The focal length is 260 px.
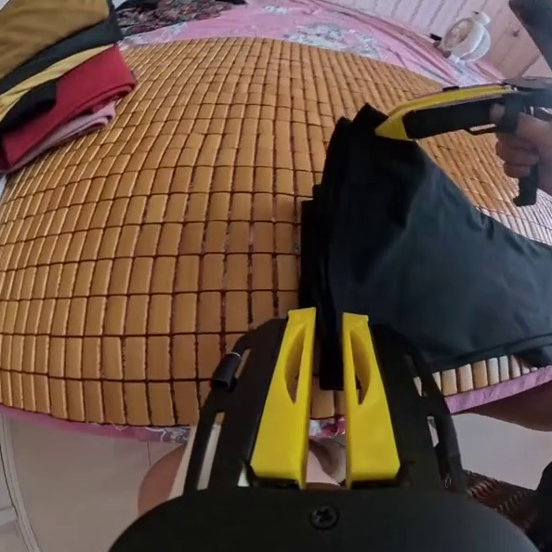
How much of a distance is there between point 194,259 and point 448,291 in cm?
32.4

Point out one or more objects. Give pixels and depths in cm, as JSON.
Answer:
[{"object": "bamboo mat", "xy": [164, 228], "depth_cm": 32.0}, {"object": "black pants", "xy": [441, 266], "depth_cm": 30.5}]

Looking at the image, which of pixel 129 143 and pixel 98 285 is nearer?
pixel 98 285

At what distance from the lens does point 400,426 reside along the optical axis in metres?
0.06

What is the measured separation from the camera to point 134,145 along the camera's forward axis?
1.271ft

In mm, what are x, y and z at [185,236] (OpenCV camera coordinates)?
(-112, -49, 317)

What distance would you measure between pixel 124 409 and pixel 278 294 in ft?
0.69

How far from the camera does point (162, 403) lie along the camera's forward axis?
0.24 meters

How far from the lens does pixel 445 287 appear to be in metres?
0.30

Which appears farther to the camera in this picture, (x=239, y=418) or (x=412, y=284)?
(x=412, y=284)

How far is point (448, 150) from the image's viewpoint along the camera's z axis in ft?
1.61

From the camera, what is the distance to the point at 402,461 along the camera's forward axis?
0.05m

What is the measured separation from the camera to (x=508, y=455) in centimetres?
78.6

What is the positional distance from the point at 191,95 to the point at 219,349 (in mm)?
496

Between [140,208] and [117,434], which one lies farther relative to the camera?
[140,208]

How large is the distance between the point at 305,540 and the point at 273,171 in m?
0.40

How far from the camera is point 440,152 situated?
477 millimetres

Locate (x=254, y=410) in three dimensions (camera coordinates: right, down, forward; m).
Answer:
(-0.008, 0.040, 0.073)
